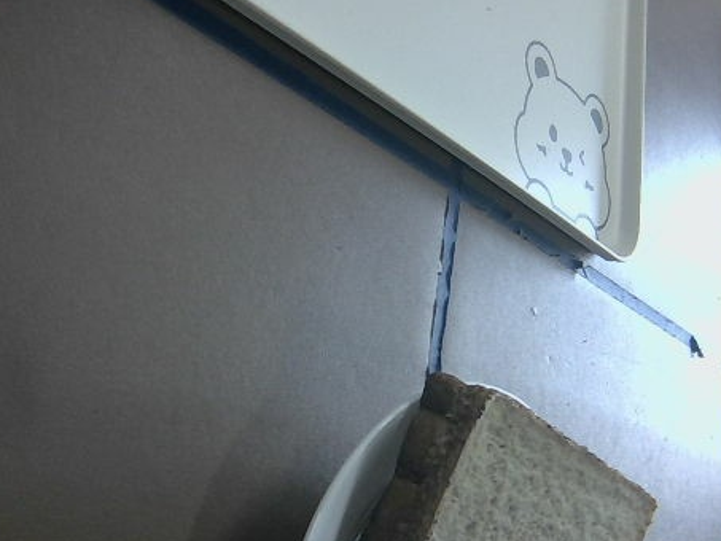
the point at (61, 339) distance to camera: 20.9 cm
depth order the point at (214, 347) vs the point at (282, 51) - farther: the point at (282, 51)
the point at (569, 331) distance from the point at (212, 314): 24.5 cm
viewer distance to the point at (608, 333): 46.1 cm
3D distance between the point at (113, 366) and the point at (61, 339): 1.8 cm
camera range to the point at (212, 314): 24.8 cm
estimated depth of the point at (569, 331): 42.5 cm
